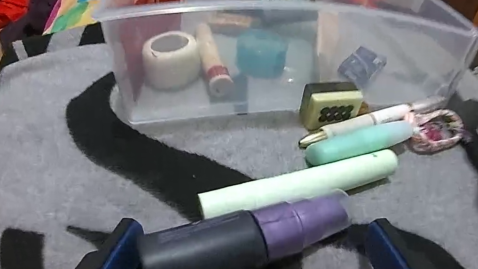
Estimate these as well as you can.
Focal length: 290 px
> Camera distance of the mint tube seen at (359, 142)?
5.9 in
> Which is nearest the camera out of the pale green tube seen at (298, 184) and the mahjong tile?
the pale green tube
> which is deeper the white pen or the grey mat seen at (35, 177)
the white pen
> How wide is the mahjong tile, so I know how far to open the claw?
1.0 in
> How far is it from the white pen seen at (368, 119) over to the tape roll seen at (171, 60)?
4.8 in
